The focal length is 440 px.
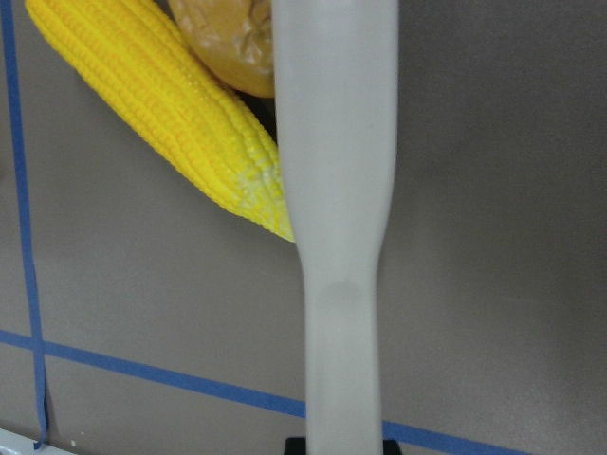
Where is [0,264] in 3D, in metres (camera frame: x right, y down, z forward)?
(-0.215, 0.027, 0.309)

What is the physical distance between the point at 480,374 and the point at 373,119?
0.148 metres

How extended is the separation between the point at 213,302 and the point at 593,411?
0.636 ft

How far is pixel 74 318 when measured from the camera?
0.294 m

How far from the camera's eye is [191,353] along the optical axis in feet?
0.870

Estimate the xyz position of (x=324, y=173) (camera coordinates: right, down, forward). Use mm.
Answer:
(6, -14, 121)

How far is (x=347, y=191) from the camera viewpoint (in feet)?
0.396

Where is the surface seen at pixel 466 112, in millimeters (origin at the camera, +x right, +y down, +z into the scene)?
(70, -49, 189)

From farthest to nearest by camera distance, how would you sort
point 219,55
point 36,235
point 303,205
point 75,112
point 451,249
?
point 36,235
point 75,112
point 451,249
point 219,55
point 303,205

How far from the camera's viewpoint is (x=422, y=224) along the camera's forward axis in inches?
8.04

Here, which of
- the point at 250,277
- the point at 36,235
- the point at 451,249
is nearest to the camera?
the point at 451,249

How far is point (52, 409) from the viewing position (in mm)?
319

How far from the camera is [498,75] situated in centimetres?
18.3

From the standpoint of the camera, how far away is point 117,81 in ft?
0.647

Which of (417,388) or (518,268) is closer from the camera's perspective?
(518,268)

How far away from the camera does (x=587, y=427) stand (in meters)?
0.196

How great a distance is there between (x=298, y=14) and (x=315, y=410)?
0.111 meters

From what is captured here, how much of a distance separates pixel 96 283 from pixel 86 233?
0.108 ft

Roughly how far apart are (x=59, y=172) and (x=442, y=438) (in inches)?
10.60

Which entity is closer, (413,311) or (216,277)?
(413,311)

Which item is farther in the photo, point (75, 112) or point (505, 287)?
point (75, 112)

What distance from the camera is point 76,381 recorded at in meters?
0.304

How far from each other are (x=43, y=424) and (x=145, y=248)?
0.177 meters
